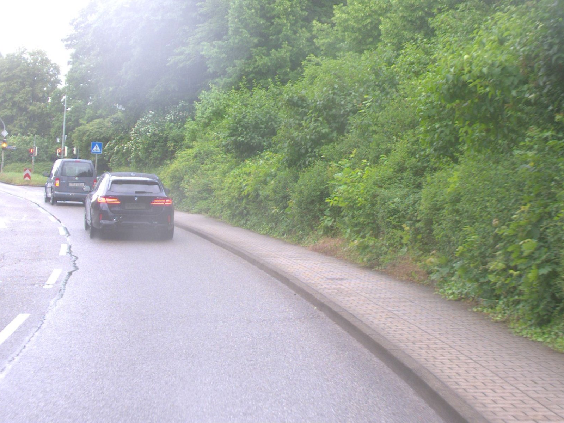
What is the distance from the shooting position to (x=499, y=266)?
43.3 ft

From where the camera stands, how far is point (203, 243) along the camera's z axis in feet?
86.6

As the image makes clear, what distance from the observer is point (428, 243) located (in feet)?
58.6

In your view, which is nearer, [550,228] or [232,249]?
[550,228]

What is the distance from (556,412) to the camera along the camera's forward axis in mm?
7777

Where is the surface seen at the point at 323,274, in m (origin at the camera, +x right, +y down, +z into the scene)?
(0.62, 0.93, 17.99)

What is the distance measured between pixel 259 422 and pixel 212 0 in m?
52.4

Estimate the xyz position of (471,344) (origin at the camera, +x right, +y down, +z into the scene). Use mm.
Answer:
(1692, 1179, 10794)

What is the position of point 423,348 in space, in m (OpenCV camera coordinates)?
(1.24, 1.19, 10.57)

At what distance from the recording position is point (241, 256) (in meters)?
22.5

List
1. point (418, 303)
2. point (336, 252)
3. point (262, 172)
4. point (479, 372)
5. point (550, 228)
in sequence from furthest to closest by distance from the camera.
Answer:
1. point (262, 172)
2. point (336, 252)
3. point (418, 303)
4. point (550, 228)
5. point (479, 372)

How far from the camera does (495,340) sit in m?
11.2

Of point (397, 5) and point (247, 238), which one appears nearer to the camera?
point (247, 238)

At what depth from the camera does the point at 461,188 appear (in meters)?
15.1

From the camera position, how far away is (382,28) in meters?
41.6

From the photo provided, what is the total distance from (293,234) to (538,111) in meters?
15.2

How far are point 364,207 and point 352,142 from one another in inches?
192

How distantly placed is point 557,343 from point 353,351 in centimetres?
185

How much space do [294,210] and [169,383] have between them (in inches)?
736

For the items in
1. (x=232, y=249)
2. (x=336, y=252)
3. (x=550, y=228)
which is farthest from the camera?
(x=232, y=249)

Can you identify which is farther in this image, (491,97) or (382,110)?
(382,110)

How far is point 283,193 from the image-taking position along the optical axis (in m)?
28.6

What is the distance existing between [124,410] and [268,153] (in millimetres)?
25846
